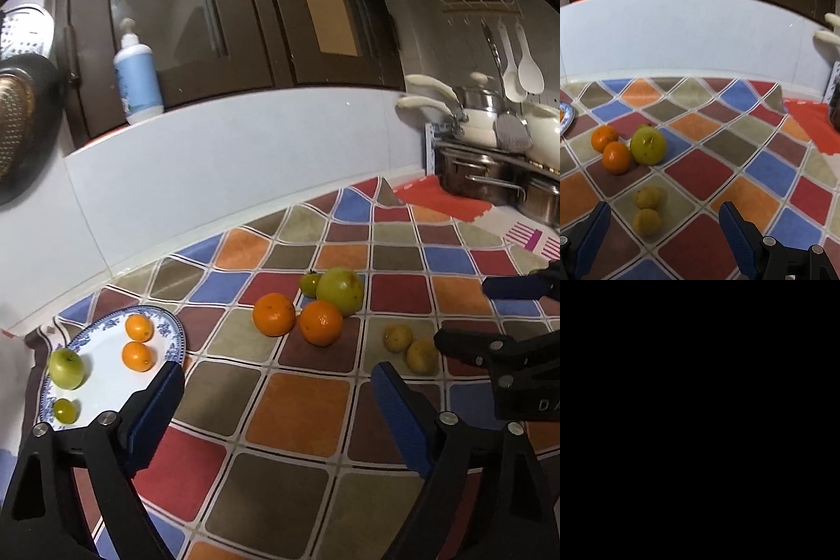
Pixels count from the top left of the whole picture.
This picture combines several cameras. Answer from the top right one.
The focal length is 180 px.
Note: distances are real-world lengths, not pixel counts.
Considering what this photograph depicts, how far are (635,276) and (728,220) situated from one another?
107mm

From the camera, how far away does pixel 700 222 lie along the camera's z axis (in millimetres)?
179

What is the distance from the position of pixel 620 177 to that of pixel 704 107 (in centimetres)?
22.9

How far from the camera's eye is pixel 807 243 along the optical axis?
0.545 feet

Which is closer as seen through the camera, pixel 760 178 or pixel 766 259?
pixel 766 259

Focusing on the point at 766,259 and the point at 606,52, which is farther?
the point at 606,52

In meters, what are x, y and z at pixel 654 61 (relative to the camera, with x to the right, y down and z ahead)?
(-0.095, -0.176, 0.375)

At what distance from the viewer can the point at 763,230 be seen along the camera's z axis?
0.586 ft

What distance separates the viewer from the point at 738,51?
0.38m

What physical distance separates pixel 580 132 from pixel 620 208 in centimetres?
17.9

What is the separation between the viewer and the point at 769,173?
249 mm

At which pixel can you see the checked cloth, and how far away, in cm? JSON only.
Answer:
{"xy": [692, 246], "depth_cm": 15.7}

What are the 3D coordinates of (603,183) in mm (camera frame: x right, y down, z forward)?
(-117, 54, 199)

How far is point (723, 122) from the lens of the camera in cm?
33.7

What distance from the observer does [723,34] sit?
0.35m

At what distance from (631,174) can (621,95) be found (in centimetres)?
22.5

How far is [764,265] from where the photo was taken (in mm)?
62

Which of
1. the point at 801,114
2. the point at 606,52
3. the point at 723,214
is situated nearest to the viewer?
the point at 723,214
